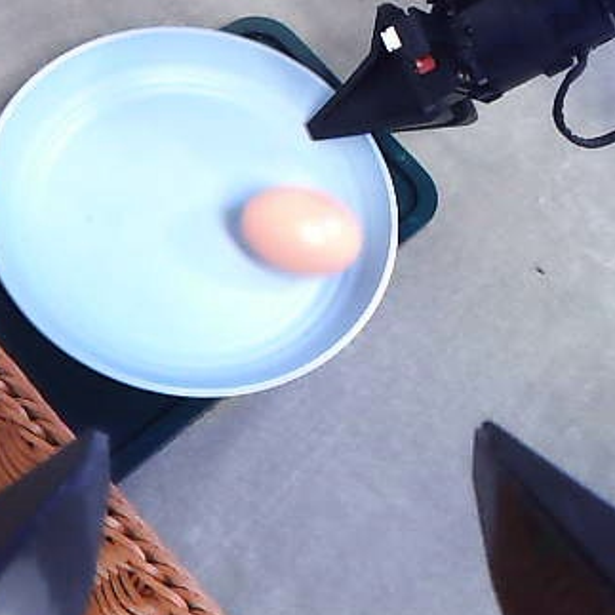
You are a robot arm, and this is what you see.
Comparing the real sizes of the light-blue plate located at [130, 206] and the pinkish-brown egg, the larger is the light-blue plate.
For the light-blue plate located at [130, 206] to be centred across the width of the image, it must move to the right.
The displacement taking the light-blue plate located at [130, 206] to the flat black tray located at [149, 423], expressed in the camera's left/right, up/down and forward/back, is 1.8 cm to the right, 10.0 cm down and 4.7 cm back.
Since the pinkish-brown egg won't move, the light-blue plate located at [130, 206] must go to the right in the image to meet it.
